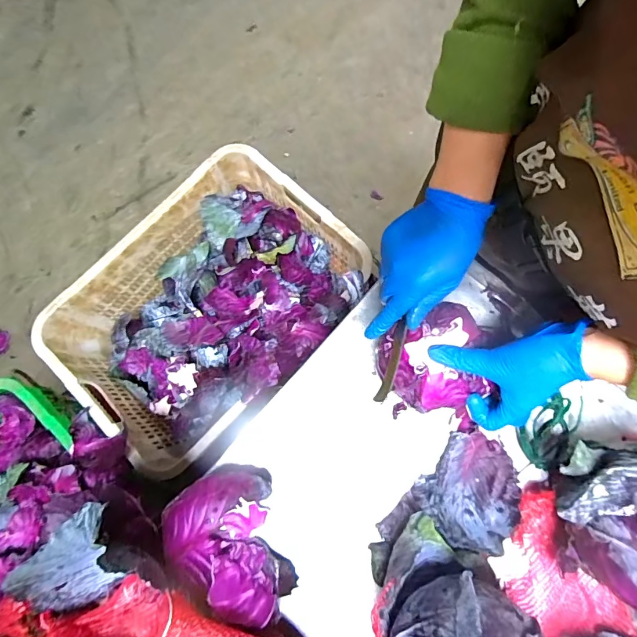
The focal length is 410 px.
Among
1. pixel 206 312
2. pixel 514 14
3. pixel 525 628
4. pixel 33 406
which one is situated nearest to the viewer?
pixel 514 14

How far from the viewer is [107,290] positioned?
0.880m

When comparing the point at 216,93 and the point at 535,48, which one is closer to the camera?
the point at 535,48

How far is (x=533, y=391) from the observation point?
379 mm

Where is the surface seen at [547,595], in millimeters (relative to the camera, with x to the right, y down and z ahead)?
(249, 302, 447)

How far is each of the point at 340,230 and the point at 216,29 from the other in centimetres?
125.1

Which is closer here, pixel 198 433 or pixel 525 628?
pixel 525 628

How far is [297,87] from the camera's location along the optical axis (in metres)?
1.558

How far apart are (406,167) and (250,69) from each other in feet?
2.357

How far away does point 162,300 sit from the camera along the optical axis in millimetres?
1032

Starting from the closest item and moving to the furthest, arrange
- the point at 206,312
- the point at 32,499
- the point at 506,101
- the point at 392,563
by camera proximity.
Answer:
the point at 506,101, the point at 392,563, the point at 32,499, the point at 206,312

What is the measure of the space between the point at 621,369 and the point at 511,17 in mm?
285

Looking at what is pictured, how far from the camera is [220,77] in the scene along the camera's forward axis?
153.8cm

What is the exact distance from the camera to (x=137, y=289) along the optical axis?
95.7 cm

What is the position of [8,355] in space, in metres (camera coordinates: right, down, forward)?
(-1.033, 0.125, 1.369)

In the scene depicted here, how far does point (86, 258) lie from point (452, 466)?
141.1 centimetres

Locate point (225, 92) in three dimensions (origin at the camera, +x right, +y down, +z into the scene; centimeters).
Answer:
(-34.9, -84.8, 154.0)

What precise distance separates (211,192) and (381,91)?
104.5 cm

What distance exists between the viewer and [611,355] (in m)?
0.331

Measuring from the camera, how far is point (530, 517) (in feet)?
1.521

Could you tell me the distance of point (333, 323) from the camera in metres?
0.774

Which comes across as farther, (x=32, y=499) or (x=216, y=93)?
(x=216, y=93)

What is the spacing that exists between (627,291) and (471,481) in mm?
315
